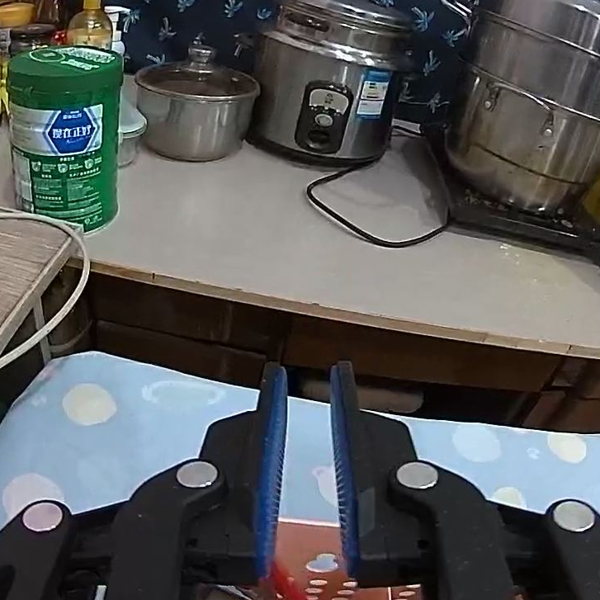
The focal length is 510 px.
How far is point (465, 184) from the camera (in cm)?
73.4
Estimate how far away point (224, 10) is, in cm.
93.4
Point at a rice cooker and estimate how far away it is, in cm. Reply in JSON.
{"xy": [332, 57], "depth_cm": 68.2}
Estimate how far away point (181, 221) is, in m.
0.589
